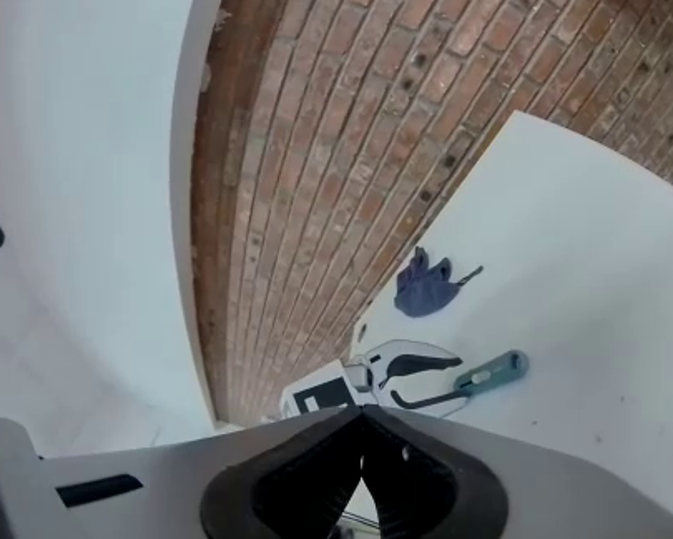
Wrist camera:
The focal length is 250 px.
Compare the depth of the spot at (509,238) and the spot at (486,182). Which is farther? the spot at (486,182)
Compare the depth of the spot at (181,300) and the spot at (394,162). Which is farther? the spot at (181,300)
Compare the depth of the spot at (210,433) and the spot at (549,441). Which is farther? the spot at (210,433)
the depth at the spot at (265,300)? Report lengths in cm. 101.0 centimeters
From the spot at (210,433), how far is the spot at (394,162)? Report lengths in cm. 351.7 centimeters
